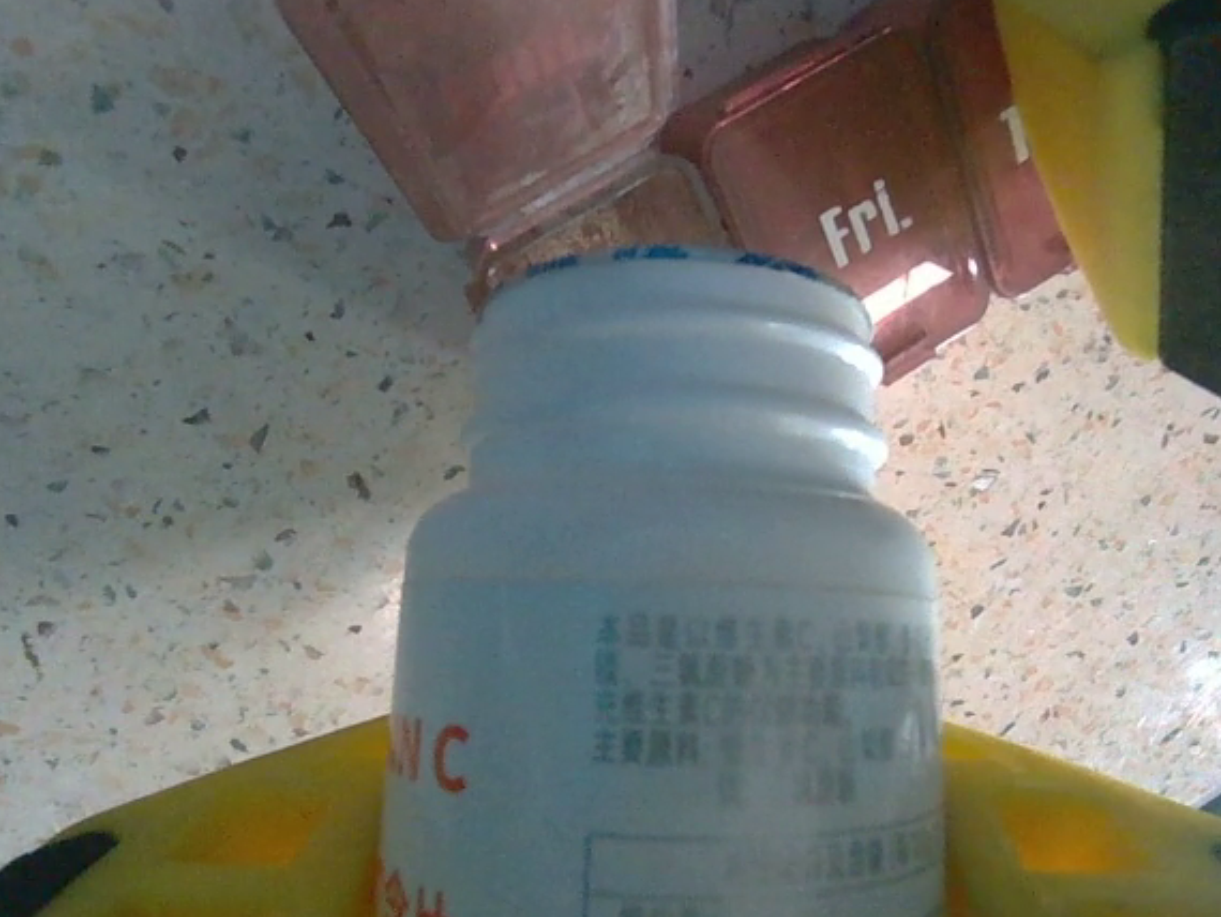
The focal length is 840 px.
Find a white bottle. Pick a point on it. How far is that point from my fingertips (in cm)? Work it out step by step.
Where the fingertips would meet: at (653, 750), depth ≈ 9.3 cm
White bottle: at (665, 714), depth ≈ 5.5 cm
Ahead = object depth − fingertip depth = 5.5 − 9.3 = -3.8 cm
Right of the fingertips ≈ 0.0 cm
Down from the fingertips ≈ -1.6 cm
Total distance = √(ahead² + right² + down²) = √((-3.8)² + 0.0² + (-1.6)²) = 4.1 cm
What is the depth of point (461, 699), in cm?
5.9
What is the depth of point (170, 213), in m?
0.096
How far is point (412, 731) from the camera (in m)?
0.063
